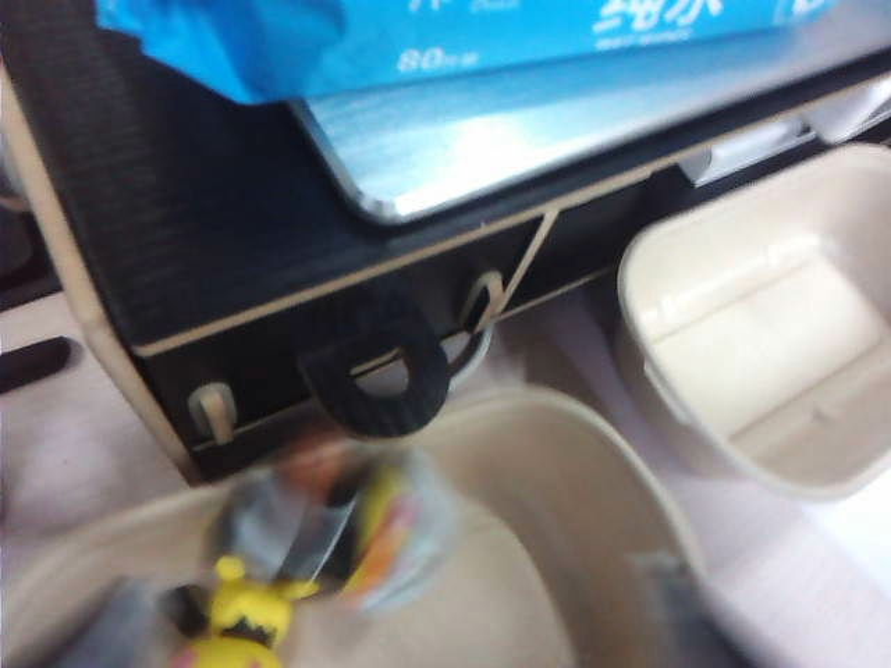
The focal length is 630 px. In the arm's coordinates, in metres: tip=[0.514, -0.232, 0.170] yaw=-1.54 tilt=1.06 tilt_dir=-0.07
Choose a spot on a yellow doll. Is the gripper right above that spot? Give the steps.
Yellow doll: at (248, 611)
Spot straight below the gripper: (356, 655)
Offset right in the image ~ -0.031 m
Offset up in the image ~ 0.008 m
Image right, in the arm's axes = (cos(yaw), sin(yaw)) = (cos(-1.54), sin(-1.54)) = (0.031, -1.000)
Image up, in the arm's axes = (-sin(yaw), cos(yaw)) = (1.000, 0.031)
Move = offset right * image right + offset up * image up = -0.031 * (0.031, -1.000) + 0.008 * (1.000, 0.031) = (0.007, 0.031) m
Goal = tip + move = (0.514, -0.232) + (0.007, 0.031) = (0.521, -0.201) m
Distance to move = sqrt(0.007**2 + 0.031**2) = 0.032 m
Lined up (within 0.02 m)? 0.032 >= 0.02, so no
